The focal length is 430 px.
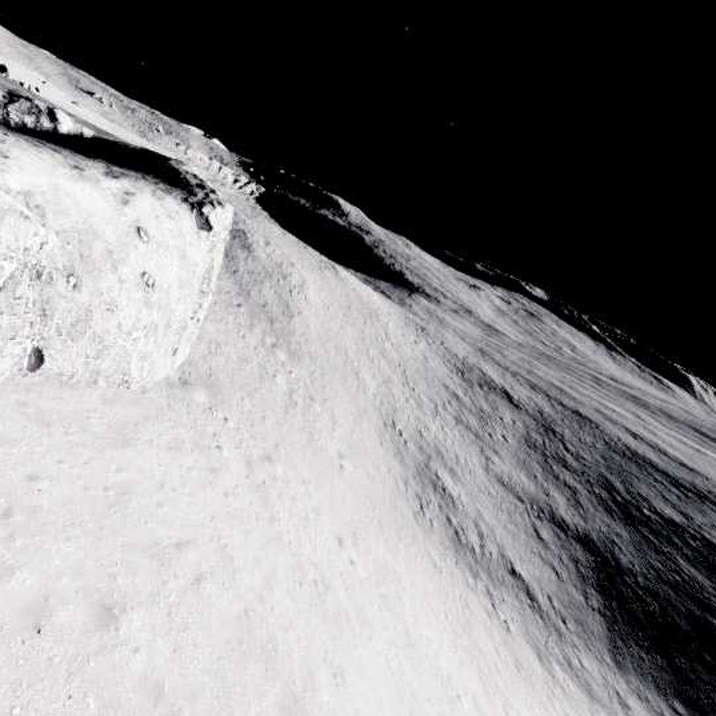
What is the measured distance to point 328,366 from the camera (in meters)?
37.0

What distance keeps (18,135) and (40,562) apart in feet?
41.8

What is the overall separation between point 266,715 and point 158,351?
12206 mm

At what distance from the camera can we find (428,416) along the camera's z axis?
45548 mm

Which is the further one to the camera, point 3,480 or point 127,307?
point 127,307

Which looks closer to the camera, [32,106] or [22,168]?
[22,168]

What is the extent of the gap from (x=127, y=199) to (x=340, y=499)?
666 inches

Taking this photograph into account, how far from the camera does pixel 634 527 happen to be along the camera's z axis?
48658 millimetres

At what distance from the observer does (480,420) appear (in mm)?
54630

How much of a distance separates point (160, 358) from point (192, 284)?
3459 mm

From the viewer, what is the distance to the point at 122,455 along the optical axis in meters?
11.7

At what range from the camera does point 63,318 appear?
11.7m

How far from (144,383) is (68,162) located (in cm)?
743

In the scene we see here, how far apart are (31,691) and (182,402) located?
12305 mm

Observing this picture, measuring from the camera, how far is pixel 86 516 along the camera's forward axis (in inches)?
352

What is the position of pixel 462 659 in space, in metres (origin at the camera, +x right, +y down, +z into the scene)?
(4.90, 14.07, 19.70)

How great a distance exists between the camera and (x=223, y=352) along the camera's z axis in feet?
82.7

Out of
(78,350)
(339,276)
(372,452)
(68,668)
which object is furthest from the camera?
(339,276)

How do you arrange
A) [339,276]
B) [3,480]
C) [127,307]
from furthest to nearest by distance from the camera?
[339,276] > [127,307] > [3,480]

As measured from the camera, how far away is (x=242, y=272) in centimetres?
3666

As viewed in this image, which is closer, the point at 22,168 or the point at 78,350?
the point at 22,168

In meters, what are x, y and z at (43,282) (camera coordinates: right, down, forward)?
(-7.71, -1.87, 10.99)

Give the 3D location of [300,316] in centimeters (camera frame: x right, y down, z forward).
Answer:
(-510, -373, 3918)
